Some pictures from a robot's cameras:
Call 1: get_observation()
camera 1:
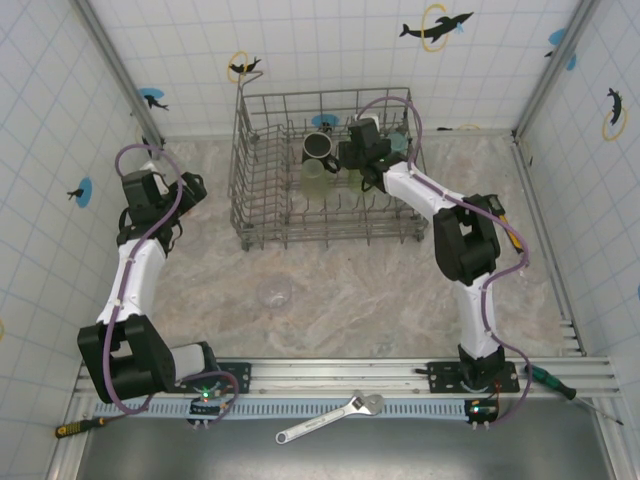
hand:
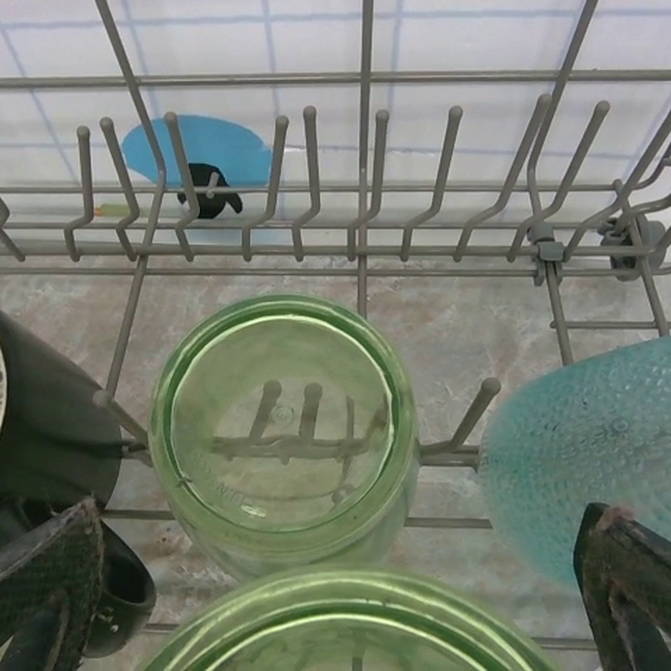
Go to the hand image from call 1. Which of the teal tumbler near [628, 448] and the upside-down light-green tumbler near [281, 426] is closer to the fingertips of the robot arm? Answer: The upside-down light-green tumbler.
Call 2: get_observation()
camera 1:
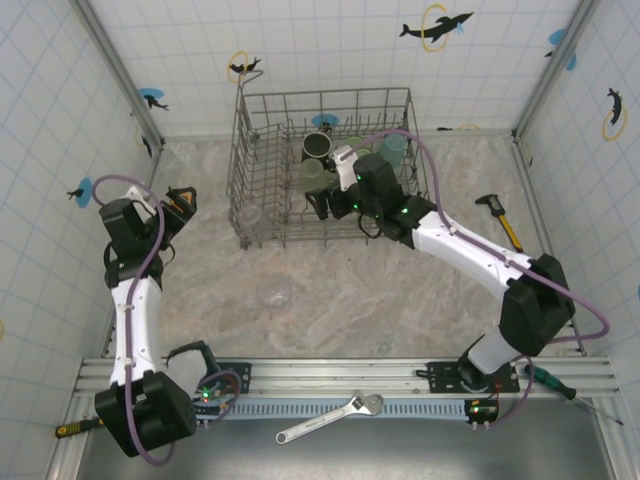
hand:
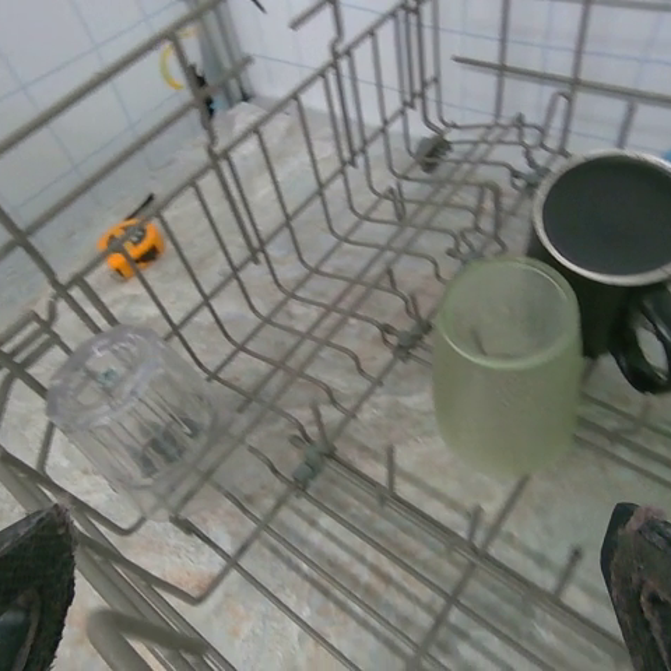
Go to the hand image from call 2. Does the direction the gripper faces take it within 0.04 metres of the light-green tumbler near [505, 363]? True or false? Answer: False.
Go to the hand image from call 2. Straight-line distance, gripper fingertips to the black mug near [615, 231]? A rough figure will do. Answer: 0.24 metres.
